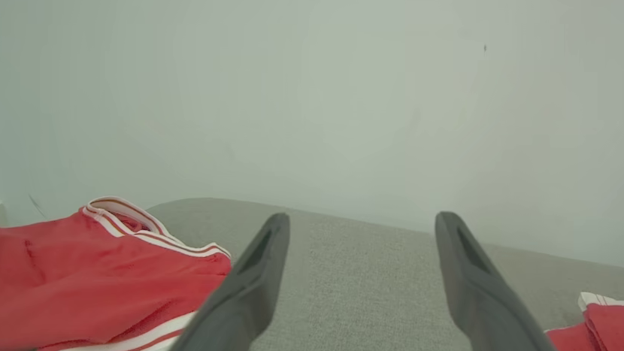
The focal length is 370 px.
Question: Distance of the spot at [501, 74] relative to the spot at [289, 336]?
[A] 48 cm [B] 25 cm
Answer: A

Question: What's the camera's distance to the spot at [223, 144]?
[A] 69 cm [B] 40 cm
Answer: A

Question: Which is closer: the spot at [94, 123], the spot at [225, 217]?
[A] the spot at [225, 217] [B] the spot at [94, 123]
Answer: A

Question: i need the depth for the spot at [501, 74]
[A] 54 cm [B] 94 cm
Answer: A

